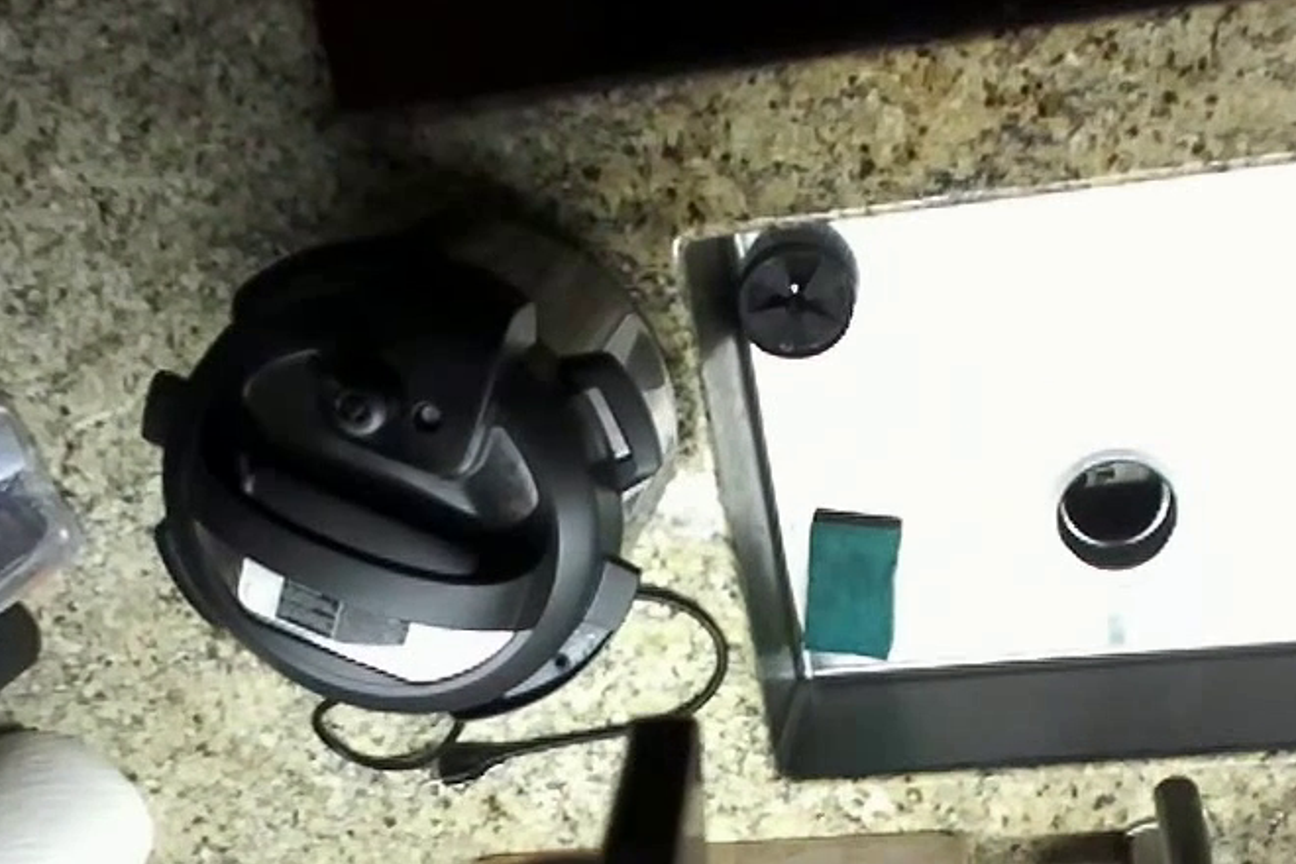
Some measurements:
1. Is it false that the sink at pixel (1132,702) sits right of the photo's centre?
No.
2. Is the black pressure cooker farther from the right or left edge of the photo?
Right.
